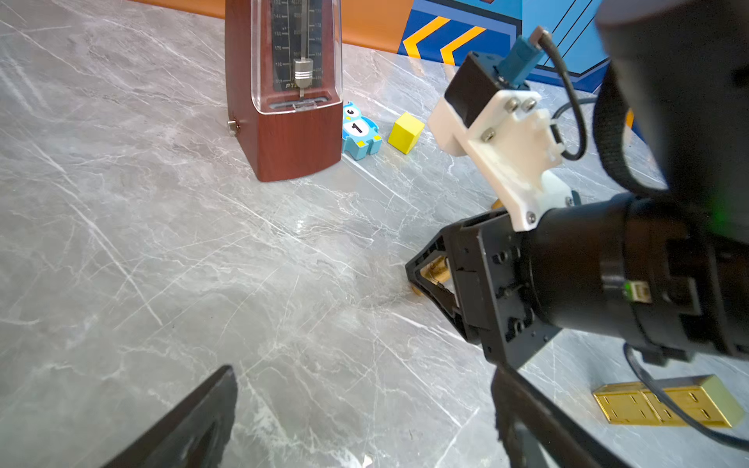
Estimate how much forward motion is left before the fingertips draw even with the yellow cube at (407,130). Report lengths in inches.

10.3 inches.

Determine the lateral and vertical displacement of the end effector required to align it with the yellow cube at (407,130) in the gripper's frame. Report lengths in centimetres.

Right 4.8 centimetres; up 4.5 centimetres.

